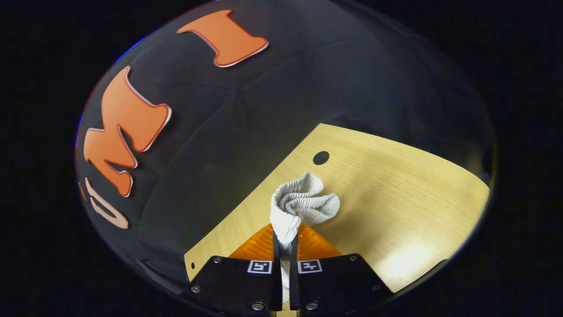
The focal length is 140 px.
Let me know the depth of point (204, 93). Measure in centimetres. 28.2 centimetres
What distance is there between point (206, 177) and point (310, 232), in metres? 0.394 metres
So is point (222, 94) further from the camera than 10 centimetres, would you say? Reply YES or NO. YES
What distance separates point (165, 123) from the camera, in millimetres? 262 millimetres
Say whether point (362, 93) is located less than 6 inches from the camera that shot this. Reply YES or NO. NO
